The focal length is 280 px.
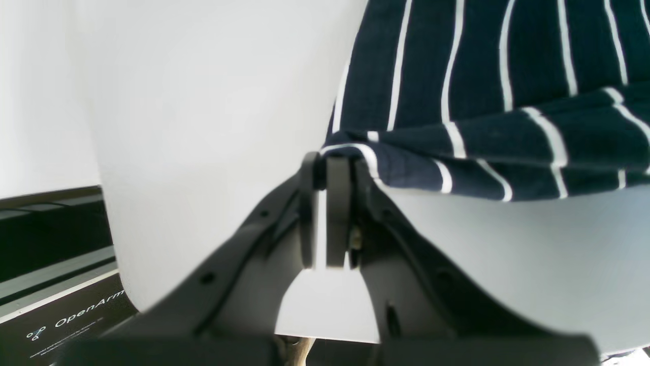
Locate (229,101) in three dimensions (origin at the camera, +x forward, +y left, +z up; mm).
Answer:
(218, 80, 67)

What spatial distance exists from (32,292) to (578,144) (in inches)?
41.91

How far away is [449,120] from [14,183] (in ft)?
1.793

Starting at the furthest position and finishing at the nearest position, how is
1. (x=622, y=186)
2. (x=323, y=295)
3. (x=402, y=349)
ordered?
(x=323, y=295), (x=622, y=186), (x=402, y=349)

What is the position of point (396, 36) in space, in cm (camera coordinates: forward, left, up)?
(16.0, -3.8, 8.7)

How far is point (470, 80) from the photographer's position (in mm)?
152

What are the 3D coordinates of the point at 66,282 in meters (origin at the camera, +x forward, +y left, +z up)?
(0.737, 0.717, -0.263)

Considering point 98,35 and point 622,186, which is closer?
point 622,186

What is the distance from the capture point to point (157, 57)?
0.777 feet

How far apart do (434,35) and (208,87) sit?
0.564ft

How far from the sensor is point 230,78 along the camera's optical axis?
21.5cm

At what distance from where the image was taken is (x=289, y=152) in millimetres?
205

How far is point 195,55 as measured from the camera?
224 millimetres

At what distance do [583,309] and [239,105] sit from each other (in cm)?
26.1

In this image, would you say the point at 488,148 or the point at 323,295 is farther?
the point at 323,295

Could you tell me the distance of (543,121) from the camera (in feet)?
0.469

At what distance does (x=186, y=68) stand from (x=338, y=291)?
21.7 cm

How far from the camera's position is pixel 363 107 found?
16.7cm

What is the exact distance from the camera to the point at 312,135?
19.7 centimetres

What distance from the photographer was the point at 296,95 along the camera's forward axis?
0.198 metres

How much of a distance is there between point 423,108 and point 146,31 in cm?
24.6

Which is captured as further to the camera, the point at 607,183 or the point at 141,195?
the point at 141,195

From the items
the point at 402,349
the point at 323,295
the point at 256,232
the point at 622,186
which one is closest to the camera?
the point at 402,349
